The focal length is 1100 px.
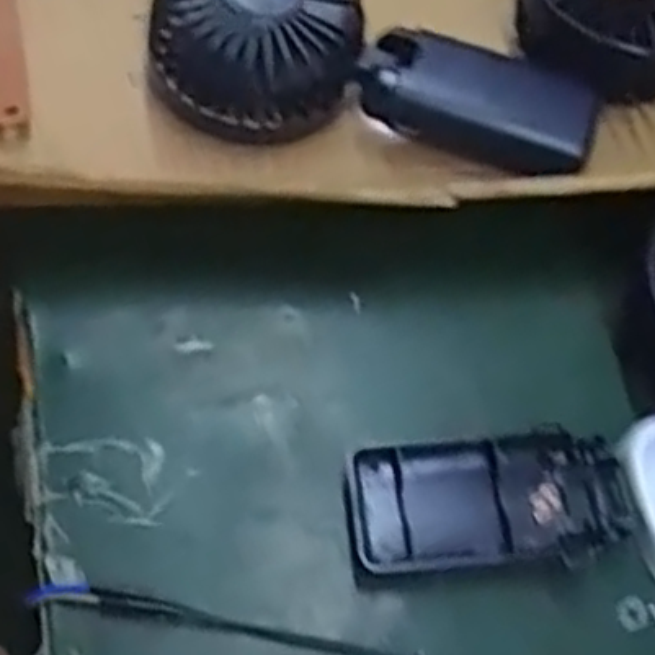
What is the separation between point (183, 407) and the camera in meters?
0.394

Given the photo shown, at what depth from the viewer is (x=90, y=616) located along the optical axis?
356mm

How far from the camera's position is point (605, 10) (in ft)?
1.476

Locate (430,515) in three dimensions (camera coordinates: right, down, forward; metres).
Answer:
(0.035, 0.064, 0.377)

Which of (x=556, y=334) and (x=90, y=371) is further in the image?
(x=556, y=334)

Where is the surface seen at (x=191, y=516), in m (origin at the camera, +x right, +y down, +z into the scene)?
(-0.047, 0.065, 0.378)

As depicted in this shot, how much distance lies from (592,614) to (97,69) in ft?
0.964

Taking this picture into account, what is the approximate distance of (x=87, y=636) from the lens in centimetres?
35.3

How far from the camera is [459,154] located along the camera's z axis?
449 millimetres

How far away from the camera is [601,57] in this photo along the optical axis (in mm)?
447

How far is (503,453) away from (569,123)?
0.459 feet

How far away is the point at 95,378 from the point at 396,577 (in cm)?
12.8

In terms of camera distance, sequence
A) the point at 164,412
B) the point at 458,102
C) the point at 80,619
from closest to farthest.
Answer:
the point at 80,619, the point at 164,412, the point at 458,102

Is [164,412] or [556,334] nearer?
[164,412]

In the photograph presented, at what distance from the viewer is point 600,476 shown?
391 mm

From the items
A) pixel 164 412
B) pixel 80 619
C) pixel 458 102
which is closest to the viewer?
pixel 80 619

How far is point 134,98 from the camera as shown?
461 mm

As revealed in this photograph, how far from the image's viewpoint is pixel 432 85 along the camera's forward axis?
437 mm

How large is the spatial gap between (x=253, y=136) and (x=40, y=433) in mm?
143

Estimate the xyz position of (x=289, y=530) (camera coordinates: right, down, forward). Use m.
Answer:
(-0.013, 0.070, 0.381)

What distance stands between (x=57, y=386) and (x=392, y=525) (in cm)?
12.9

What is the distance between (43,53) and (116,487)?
0.661 ft

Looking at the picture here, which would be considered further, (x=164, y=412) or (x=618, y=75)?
(x=618, y=75)
